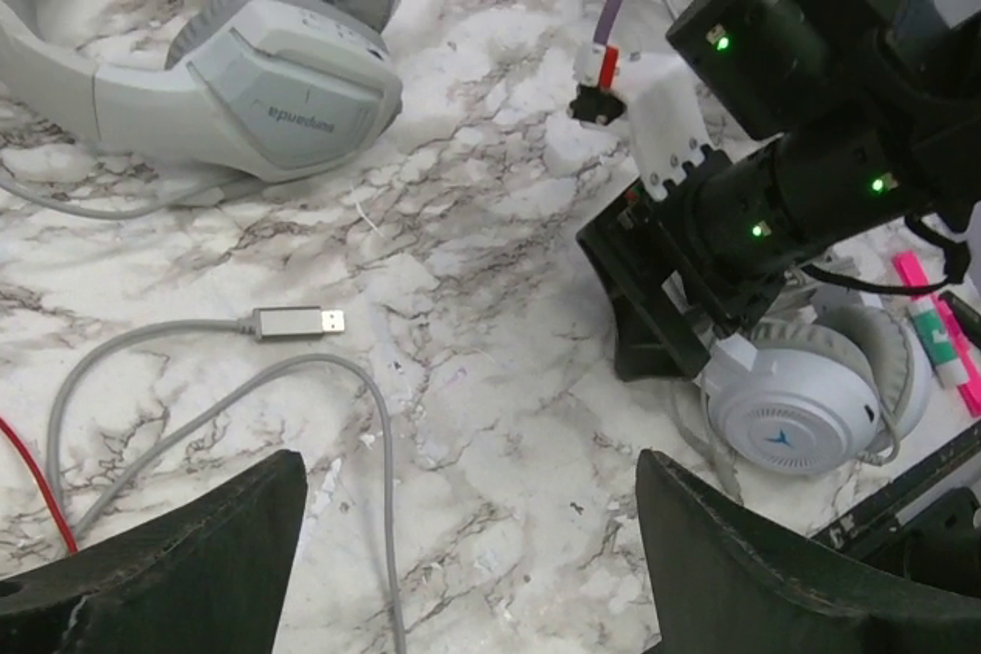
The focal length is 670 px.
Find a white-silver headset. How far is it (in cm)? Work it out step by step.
Pixel: (270, 99)
Edge pixels: (10, 91), (400, 91)
Size in the image = 400 - 10 = 390 px
Actual size: about 18.4 cm
Distance from the camera = focal length * actual size / size in the image = 670 * 18.4 / 390 = 31.6 cm
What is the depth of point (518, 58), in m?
0.496
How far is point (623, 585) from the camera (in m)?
0.405
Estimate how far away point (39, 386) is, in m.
0.310
